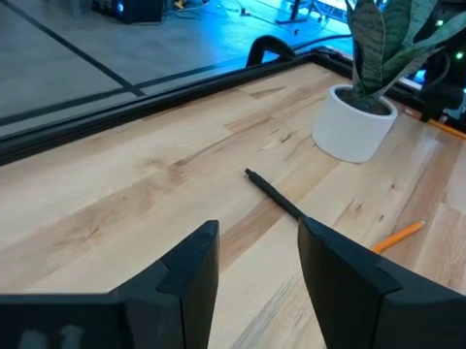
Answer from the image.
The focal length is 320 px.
[request] Suppose the potted plant near (x=353, y=124) was the goal and the gripper had been traveling to the right as the camera sees it. Has it overshot or stopped short?
[reply] stopped short
[request] A horizontal line sweeps up the photo from the bottom edge. Which of the orange pencil near (x=410, y=231) or the potted plant near (x=353, y=124) does it touch first?
[reply] the orange pencil
[request] Scanning this photo from bottom to top, which of the orange pencil near (x=410, y=231) or the potted plant near (x=353, y=124) do you reach last?
[reply] the potted plant
